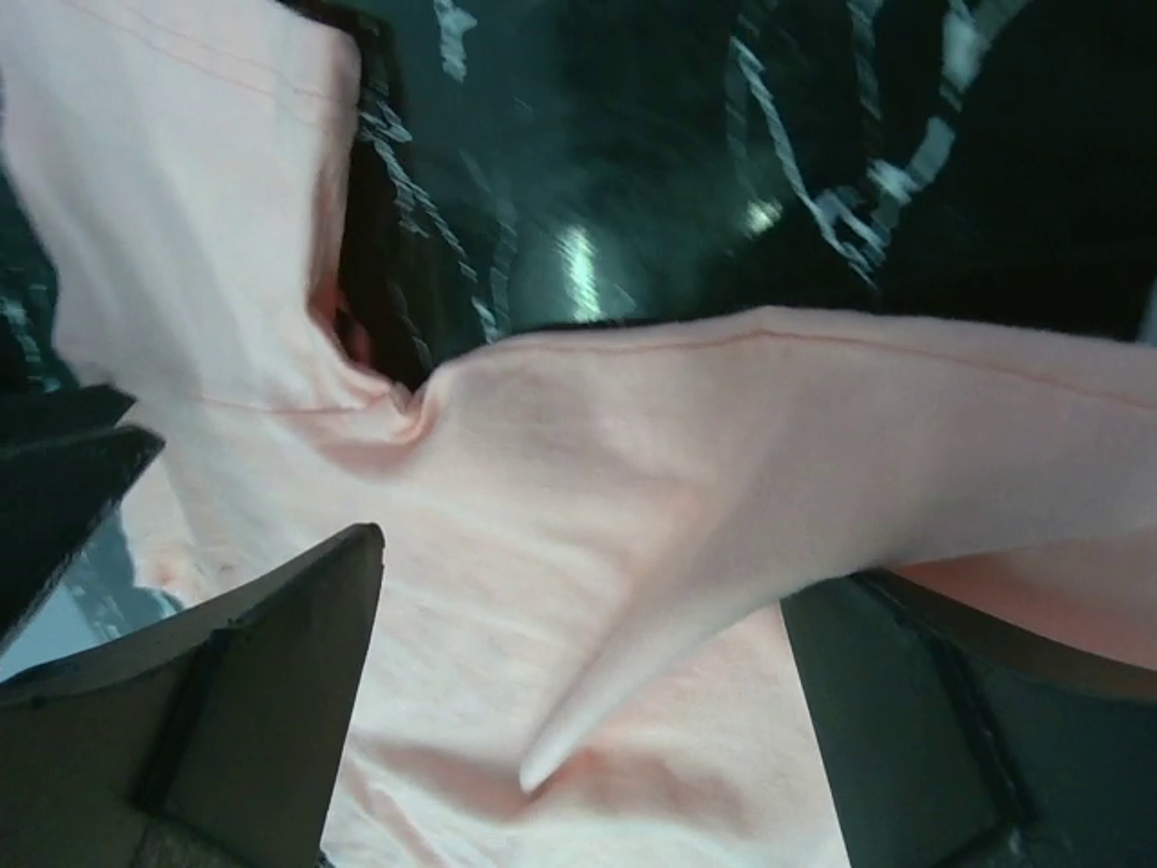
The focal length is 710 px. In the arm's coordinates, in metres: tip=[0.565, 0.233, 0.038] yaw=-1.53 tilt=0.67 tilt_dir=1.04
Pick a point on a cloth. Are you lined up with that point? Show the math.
Cloth: pixel (705, 469)
Going straight down, the gripper lands at: (623, 491)
Gap right in the image ≈ 0.020 m
Gap up in the image ≈ 0.013 m
Image right, in the arm's axes = (cos(yaw), sin(yaw)) = (cos(-1.53), sin(-1.53)) = (0.041, -0.999)
Image up, in the arm's axes = (-sin(yaw), cos(yaw)) = (0.999, 0.041)
Move = gap right * image right + gap up * image up = 0.020 * (0.041, -0.999) + 0.013 * (0.999, 0.041) = (0.014, -0.019) m
Goal = tip + move = (0.565, 0.233) + (0.014, -0.019) = (0.579, 0.214) m
Length of the move = sqrt(0.014^2 + (-0.019)^2) = 0.024 m
Lined up (within 0.02 m)? 0.024 >= 0.02, so no
